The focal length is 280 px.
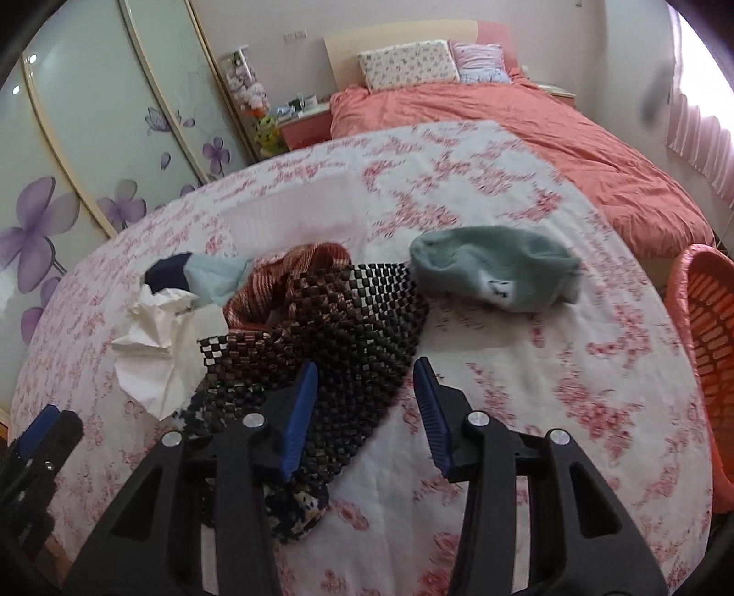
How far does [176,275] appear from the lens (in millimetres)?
189

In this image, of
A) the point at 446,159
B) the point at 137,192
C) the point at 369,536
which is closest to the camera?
the point at 369,536

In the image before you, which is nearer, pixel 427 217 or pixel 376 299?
pixel 376 299

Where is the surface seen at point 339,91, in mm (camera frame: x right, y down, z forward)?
(-197, -1588, 1719)

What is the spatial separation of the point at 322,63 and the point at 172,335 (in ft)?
7.80

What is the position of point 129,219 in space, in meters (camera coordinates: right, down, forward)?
(-1.065, -0.359, 0.899)

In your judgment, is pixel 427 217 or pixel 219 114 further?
pixel 219 114

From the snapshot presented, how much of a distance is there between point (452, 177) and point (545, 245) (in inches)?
5.58

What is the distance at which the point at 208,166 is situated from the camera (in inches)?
59.75

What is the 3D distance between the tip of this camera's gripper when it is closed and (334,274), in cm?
5.2

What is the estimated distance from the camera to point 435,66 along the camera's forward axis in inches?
56.47

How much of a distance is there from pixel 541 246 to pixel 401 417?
0.379ft

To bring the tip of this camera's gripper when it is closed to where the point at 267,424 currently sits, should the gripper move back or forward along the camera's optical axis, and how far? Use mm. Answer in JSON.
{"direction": "back", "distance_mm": 57}

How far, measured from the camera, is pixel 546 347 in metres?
0.13

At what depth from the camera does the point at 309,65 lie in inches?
63.41

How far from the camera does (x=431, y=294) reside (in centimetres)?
16.4

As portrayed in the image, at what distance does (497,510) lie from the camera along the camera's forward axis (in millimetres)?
43

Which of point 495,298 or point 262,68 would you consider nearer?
point 495,298

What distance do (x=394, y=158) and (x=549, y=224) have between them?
0.18 meters

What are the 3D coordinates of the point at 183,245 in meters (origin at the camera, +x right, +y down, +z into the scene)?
(-0.217, -0.065, 0.282)

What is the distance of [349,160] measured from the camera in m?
0.30

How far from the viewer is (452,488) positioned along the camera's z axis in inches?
3.89

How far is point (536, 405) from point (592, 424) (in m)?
0.04

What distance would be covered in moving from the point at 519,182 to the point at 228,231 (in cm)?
29.5

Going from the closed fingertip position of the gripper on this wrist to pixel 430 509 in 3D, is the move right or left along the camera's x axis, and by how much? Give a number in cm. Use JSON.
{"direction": "right", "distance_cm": 2.7}

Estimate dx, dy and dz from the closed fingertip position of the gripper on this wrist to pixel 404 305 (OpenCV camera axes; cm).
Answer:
(1.9, -3.3, 1.6)

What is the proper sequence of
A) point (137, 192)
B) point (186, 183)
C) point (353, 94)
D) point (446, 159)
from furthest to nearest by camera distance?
point (353, 94) > point (186, 183) > point (137, 192) > point (446, 159)
